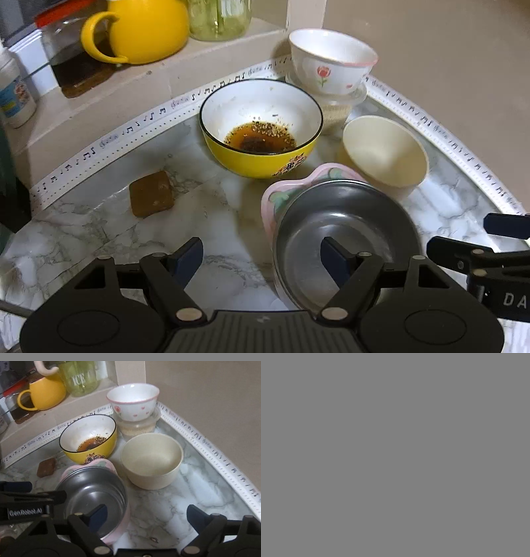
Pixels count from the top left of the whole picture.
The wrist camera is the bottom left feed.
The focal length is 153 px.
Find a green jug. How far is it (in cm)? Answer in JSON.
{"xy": [77, 372], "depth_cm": 27.0}
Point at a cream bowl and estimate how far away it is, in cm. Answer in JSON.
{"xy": [151, 458], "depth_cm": 33.8}
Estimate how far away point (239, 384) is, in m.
0.151
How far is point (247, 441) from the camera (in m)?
0.184
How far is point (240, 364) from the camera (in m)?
0.130
